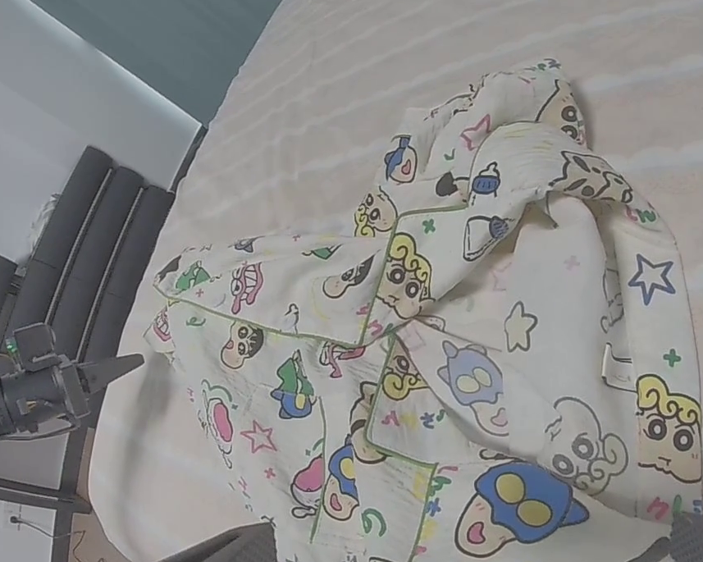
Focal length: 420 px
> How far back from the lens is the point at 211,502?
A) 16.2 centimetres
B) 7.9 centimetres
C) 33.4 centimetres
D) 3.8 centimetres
C
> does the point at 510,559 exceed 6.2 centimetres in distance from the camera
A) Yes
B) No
A
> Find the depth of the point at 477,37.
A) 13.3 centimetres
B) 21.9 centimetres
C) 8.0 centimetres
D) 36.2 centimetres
D
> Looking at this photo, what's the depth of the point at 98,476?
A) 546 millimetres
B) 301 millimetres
A
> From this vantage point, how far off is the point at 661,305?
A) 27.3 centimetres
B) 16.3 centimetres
B
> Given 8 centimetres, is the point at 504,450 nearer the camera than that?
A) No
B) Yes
A
